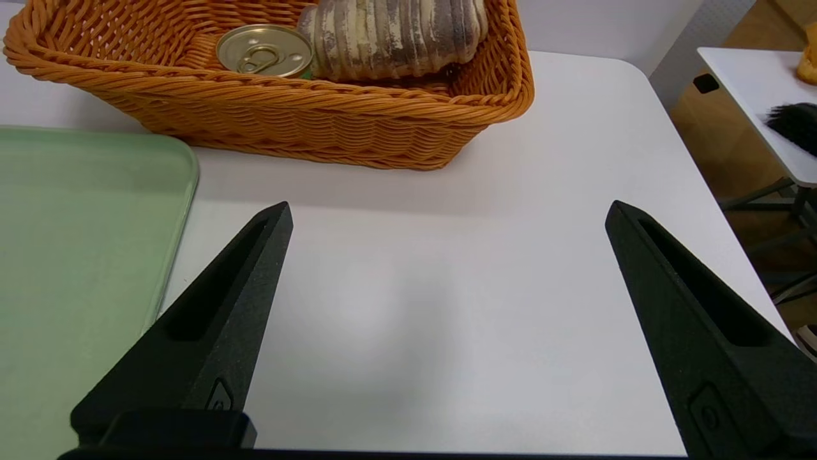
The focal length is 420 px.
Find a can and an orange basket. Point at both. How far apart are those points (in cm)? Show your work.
Can: at (263, 50), depth ~ 30.5 cm
Orange basket: at (320, 121), depth ~ 26.0 cm
Offset in the image plane ~ 8.3 cm
Depth offset = 30.5 - 26.0 = 4.5 cm
Straight-line distance = sqrt(offset in the image plane**2 + depth offset**2) = sqrt(8.3**2 + 4.5**2) = 9.4 cm
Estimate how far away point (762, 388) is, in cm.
6.8
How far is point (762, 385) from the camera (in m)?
0.069
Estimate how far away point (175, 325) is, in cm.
8.1
